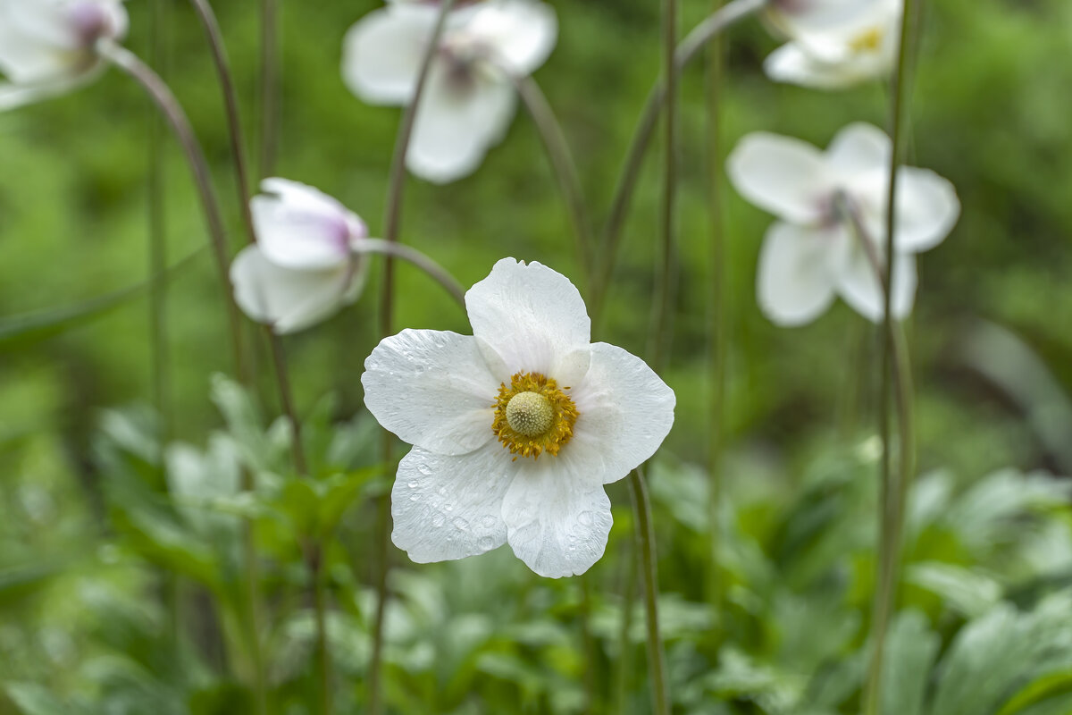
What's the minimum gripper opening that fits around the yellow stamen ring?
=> 0.7 inches.
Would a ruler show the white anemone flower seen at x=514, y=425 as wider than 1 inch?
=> Yep.
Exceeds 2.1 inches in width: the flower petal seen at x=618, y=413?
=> Nope.
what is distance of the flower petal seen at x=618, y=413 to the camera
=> 11.5 inches.
